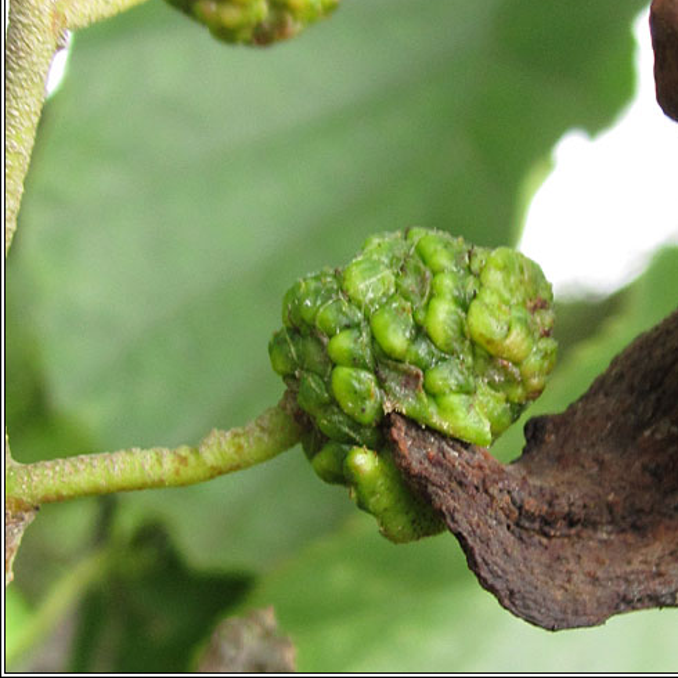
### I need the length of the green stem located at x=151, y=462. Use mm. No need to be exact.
12 millimetres

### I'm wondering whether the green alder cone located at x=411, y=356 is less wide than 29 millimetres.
yep

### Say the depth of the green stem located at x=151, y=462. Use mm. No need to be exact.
70 millimetres

